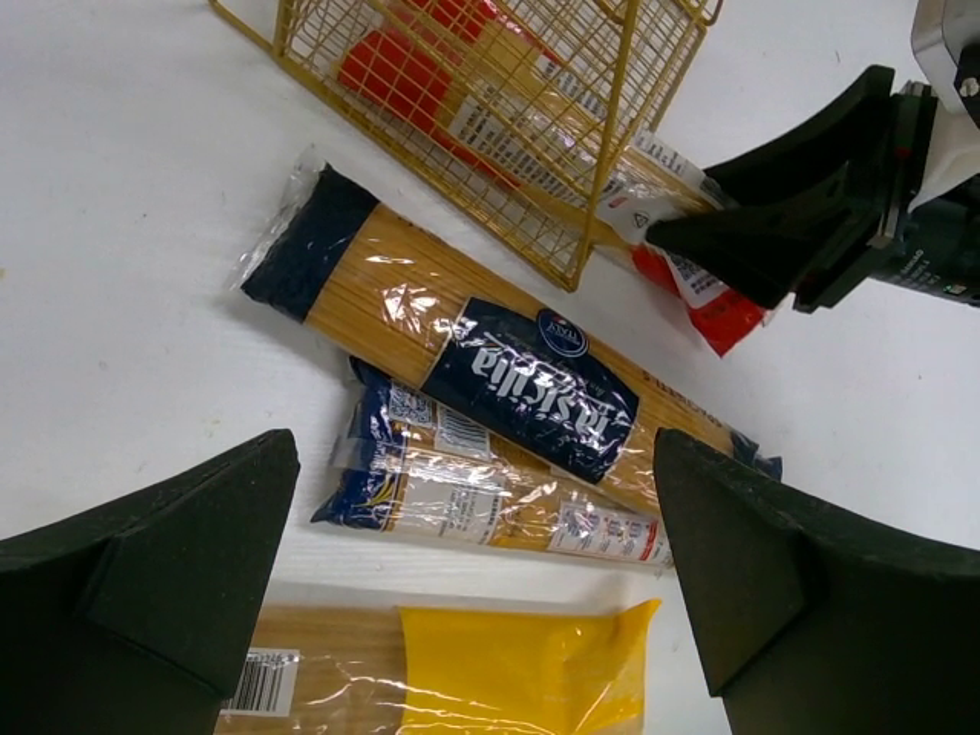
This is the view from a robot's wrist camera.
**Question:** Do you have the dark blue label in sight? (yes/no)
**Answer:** Yes.

